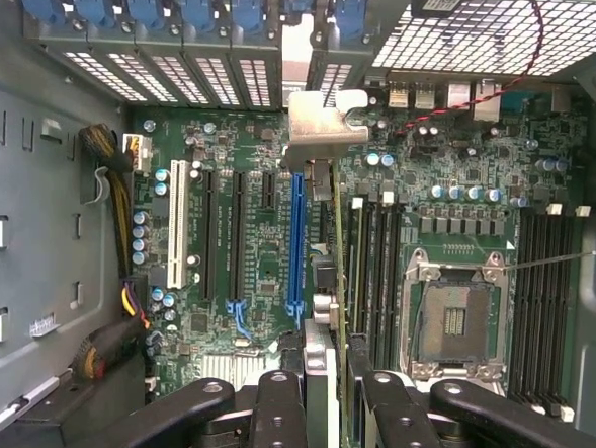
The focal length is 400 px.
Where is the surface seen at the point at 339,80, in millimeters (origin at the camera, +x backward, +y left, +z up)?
(-208, -22, 74)

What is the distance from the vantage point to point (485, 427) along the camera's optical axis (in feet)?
0.30

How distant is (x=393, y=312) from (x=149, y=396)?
0.599 ft

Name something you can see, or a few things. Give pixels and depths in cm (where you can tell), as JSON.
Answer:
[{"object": "motherboard", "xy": [258, 282], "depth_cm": 28.0}, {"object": "square metal-framed CPU socket", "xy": [450, 317], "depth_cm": 28.4}, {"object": "gpu", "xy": [323, 274]}]

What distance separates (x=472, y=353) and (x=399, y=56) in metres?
0.21

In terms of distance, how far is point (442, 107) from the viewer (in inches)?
10.31

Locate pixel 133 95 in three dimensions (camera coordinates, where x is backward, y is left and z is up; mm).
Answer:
(-249, 104, 80)

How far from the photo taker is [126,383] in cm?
23.4

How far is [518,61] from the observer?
0.23 meters

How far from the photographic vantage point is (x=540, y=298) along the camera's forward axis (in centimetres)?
28.5

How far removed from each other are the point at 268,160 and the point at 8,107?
0.15 m

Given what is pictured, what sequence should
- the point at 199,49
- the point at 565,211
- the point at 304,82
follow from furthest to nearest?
the point at 565,211 > the point at 304,82 > the point at 199,49

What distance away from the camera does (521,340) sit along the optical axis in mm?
285

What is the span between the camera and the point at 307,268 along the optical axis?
0.28m

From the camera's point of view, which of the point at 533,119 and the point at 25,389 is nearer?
the point at 25,389

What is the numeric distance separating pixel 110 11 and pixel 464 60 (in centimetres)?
18.3

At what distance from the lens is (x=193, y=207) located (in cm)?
27.6

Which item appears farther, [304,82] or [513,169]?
[513,169]
